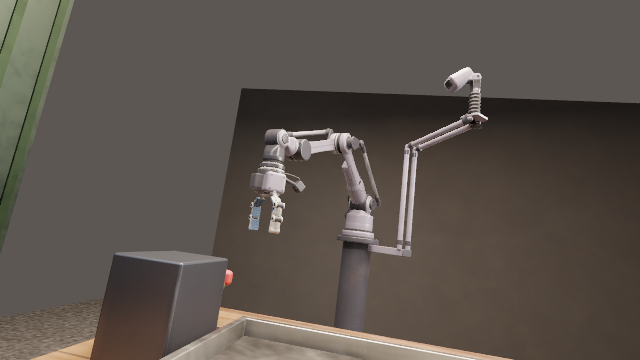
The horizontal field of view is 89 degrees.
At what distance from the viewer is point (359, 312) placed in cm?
123.1

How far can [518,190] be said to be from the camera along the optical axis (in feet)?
9.555

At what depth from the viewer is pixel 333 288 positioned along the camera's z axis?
3022 millimetres

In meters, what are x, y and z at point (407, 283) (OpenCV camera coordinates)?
(0.787, 0.931, 2.920)

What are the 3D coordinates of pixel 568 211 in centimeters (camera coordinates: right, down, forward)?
(215.1, 27.3, 281.1)

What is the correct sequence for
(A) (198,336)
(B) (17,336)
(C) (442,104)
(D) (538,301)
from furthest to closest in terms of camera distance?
(C) (442,104)
(D) (538,301)
(B) (17,336)
(A) (198,336)

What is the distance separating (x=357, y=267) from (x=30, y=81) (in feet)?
4.219

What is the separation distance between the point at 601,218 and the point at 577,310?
0.800 metres

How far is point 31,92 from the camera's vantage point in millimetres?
1063

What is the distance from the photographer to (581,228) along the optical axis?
108.99 inches

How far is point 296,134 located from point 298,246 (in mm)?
2300

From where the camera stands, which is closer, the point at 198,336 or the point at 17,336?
the point at 198,336

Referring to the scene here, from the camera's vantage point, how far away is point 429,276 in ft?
9.515

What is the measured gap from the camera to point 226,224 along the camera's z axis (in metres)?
3.325

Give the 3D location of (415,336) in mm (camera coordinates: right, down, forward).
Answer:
(831, 1362, 2825)

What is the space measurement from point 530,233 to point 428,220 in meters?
0.854

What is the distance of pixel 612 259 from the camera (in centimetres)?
268.5

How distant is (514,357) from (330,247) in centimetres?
176.0

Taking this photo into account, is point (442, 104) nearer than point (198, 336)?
No

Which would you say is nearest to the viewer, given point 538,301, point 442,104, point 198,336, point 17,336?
point 198,336

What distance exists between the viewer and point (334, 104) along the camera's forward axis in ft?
11.085

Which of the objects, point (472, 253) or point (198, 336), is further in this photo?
point (472, 253)

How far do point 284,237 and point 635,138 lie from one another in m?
3.257
